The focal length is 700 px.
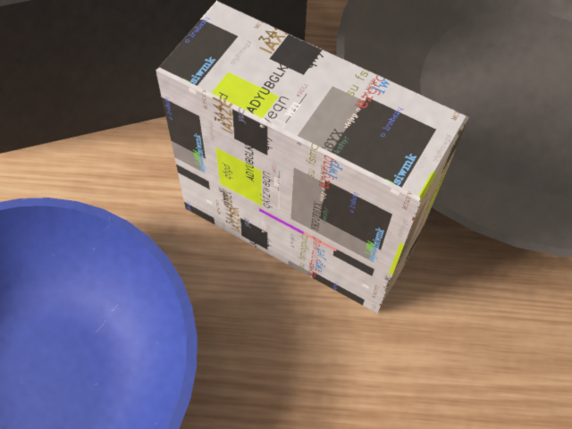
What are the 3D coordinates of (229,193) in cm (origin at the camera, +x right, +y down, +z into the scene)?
(-1.8, -0.7, 22.4)

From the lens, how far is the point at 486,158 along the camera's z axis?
0.26m

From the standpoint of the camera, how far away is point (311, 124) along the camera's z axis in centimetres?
17.9

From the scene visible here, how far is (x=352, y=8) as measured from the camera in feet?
0.89

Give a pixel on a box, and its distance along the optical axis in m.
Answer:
(304, 151), 0.180 m

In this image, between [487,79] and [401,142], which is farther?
[487,79]

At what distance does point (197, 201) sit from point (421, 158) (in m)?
0.09

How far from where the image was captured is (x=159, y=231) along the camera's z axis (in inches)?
9.88

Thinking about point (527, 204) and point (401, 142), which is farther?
point (527, 204)

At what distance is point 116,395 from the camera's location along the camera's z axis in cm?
21.9

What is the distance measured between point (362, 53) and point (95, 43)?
0.10 m

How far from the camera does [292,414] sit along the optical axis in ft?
0.73

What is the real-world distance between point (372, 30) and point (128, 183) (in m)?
0.11

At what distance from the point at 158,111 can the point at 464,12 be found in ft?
0.44

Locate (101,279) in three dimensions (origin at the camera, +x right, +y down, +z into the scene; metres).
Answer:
(-0.060, 0.021, 0.231)

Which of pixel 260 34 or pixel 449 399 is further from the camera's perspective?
pixel 449 399

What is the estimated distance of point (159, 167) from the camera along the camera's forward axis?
0.865 feet

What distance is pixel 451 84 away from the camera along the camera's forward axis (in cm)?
28.0
